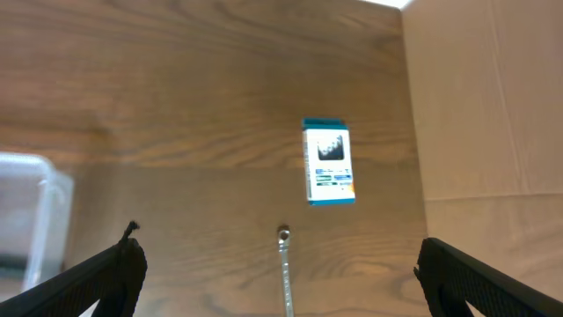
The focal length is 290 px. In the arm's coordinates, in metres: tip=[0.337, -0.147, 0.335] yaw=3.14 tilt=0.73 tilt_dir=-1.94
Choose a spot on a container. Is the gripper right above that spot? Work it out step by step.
Container: pixel (36, 187)
Spot straight below the gripper: (207, 235)
Offset right in the picture ≈ -0.219 m
Offset up in the picture ≈ 0.059 m
Picture right, in the arm's axes = (cos(yaw), sin(yaw)) = (cos(3.14), sin(3.14)) = (-1.000, 0.002)
Picture up, in the arm's axes = (-sin(yaw), cos(yaw)) = (-0.002, -1.000)
Move = offset right × picture right + offset up × picture up = -0.219 × (-1.000, 0.002) + 0.059 × (-0.002, -1.000) = (0.219, -0.059) m
New position = tip + move = (0.337, -0.147) + (0.219, -0.059) = (0.556, -0.206) m
Distance to move = √(0.219² + (-0.059)²) = 0.227 m
Lined up (within 0.02 m)? 0.227 ≥ 0.02, so no
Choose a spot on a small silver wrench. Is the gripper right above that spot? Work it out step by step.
Small silver wrench: pixel (284, 232)
Spot straight below the gripper: (207, 235)
Offset right in the picture ≈ 0.116 m
Offset up in the picture ≈ 0.006 m
Picture right, in the arm's axes = (cos(yaw), sin(yaw)) = (cos(3.14), sin(3.14)) = (-1.000, 0.002)
Picture up, in the arm's axes = (-sin(yaw), cos(yaw)) = (-0.002, -1.000)
Move = offset right × picture right + offset up × picture up = 0.116 × (-1.000, 0.002) + 0.006 × (-0.002, -1.000) = (-0.116, -0.006) m
New position = tip + move = (0.337, -0.147) + (-0.116, -0.006) = (0.221, -0.153) m
Distance to move = √((-0.116)² + (-0.006)²) = 0.116 m
Lined up (within 0.02 m)? 0.116 ≥ 0.02, so no
